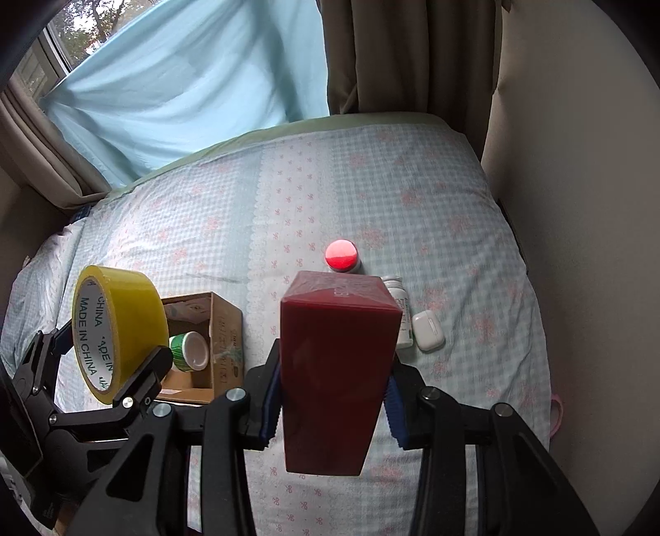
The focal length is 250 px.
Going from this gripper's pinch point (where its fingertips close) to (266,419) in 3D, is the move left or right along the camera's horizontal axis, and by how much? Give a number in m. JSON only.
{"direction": "left", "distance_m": 0.021}

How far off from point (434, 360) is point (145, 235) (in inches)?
30.52

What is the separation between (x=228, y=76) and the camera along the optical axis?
61.0 centimetres

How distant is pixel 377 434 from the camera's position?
0.320 metres

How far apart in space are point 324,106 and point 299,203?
1.864ft

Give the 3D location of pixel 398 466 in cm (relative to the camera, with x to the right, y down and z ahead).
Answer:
(10.0, 27.1, 28.9)

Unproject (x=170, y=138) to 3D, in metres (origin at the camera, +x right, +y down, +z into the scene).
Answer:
(-0.694, -0.625, 0.803)

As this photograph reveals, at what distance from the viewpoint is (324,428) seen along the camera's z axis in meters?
0.097

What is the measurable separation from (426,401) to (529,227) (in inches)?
26.59

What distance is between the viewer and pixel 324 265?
1.467 ft

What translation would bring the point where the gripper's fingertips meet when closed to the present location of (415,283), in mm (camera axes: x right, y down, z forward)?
(138, -35, 272)

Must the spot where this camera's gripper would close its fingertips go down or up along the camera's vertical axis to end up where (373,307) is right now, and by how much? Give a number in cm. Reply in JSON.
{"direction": "up", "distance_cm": 2.8}

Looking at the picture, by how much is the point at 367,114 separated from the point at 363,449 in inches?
29.90

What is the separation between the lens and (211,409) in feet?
0.216

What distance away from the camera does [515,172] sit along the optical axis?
0.511 meters

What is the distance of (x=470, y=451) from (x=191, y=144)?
1.316m

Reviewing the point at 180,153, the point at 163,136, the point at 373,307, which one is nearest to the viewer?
the point at 373,307

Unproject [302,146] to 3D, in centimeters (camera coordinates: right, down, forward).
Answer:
(-7.4, -34.8, 57.9)

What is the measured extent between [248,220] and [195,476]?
21.37 inches

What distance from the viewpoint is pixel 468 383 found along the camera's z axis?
322 millimetres

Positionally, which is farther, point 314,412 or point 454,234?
point 454,234

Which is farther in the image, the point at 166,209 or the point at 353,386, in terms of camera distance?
the point at 166,209

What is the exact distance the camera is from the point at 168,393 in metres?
0.326

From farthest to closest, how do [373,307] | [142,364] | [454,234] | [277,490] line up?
1. [454,234]
2. [277,490]
3. [142,364]
4. [373,307]

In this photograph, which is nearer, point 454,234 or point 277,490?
point 277,490

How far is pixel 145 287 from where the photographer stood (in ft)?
0.431

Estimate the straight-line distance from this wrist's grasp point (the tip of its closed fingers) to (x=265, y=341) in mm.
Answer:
314
